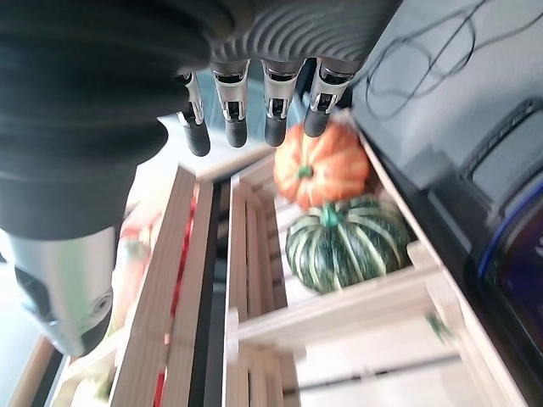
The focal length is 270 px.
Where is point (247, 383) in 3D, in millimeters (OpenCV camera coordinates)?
(-17, 292, 476)

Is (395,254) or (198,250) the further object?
(198,250)

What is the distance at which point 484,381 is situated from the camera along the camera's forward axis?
35.9 centimetres

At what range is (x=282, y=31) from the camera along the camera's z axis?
0.07 m

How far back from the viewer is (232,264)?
604mm

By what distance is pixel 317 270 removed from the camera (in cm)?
48.3

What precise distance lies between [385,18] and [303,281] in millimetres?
482

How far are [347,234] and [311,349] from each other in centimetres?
26.1

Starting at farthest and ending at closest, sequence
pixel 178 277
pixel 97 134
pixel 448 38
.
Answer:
pixel 448 38 > pixel 178 277 > pixel 97 134

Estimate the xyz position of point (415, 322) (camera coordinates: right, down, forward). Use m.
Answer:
(0.274, 0.183, 0.470)

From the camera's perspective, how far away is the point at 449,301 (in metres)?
0.37

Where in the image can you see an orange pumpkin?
[321,174]

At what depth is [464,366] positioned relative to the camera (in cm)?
42.2

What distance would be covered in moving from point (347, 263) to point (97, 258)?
43.5 centimetres

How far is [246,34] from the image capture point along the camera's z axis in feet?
0.24

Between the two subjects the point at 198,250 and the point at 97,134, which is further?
the point at 198,250

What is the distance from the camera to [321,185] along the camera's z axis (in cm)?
59.1

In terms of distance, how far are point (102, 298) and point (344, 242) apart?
0.44 meters
